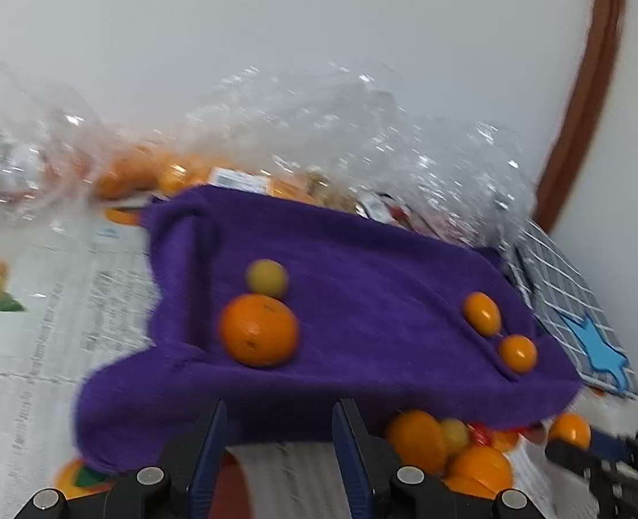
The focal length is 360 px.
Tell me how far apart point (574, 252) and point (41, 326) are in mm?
848

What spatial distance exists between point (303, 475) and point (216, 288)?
0.442 feet

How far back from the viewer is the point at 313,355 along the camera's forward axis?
207mm

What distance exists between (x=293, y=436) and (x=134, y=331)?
10.6 centimetres

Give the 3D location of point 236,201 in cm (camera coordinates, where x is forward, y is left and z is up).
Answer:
(29.8, 6.9, 5.1)

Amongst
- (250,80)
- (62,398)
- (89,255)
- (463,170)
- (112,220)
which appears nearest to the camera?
(62,398)

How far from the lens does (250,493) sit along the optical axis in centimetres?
12.5

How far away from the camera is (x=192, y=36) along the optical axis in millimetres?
347

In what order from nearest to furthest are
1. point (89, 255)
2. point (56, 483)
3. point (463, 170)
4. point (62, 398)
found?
point (56, 483)
point (62, 398)
point (89, 255)
point (463, 170)

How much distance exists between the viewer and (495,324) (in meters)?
0.29

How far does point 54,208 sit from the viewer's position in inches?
8.74

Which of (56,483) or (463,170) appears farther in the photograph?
(463,170)

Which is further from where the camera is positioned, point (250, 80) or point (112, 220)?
point (250, 80)

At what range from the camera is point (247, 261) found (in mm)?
272

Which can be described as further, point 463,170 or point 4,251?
point 463,170

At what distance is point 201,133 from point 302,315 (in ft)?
0.78

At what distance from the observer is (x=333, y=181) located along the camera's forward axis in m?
0.40

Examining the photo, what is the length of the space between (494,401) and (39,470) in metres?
0.24

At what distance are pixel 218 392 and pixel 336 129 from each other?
36.9 cm

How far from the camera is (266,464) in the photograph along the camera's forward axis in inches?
5.54

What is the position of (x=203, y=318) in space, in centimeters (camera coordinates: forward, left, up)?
(18.8, 6.4, -3.2)

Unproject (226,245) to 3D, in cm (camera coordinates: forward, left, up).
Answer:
(28.0, 7.4, 1.2)

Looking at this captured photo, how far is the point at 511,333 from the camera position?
31.9cm
